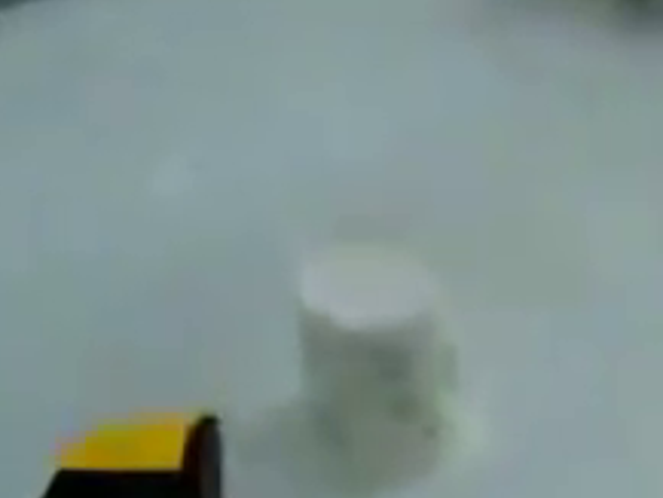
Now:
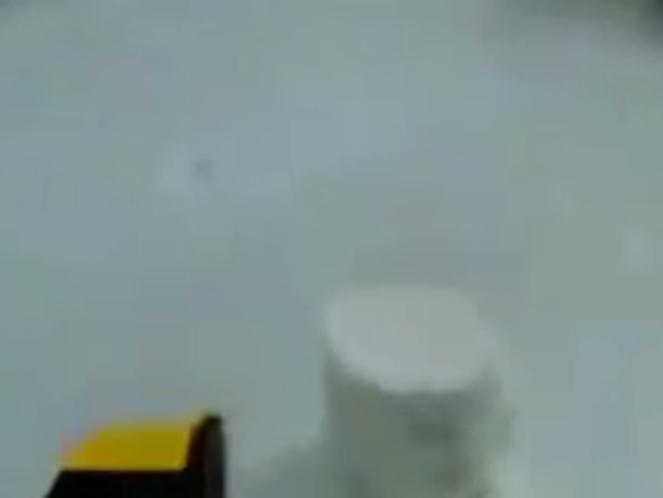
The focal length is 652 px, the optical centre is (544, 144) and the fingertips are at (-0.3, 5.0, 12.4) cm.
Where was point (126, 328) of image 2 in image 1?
[124, 318]
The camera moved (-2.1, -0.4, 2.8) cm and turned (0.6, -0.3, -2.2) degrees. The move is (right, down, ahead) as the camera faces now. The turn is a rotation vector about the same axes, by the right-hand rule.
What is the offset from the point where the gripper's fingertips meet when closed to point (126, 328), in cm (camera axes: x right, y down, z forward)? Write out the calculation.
Match in image 1: (124, 318)
Lens distortion: too large to triangulate
Depth ~ 23.7 cm
Right of the camera ~ -18.5 cm
Down from the camera ~ 8.2 cm
From the fingertips = (right, down, depth) - fingertips = (-18.5, 8.2, 23.7) - (-0.3, 5.0, 12.4) = (-18.2, 3.2, 11.3) cm
Between the fingers? no
